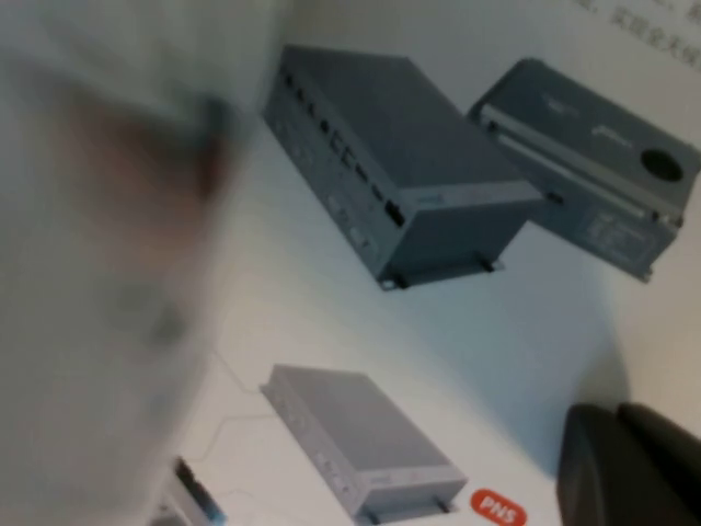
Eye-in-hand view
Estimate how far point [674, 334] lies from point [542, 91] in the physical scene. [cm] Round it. About 5 cm.
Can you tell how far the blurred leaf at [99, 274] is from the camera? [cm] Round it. About 13 cm.
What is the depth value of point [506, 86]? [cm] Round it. About 12 cm.
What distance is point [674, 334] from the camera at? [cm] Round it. About 12 cm.
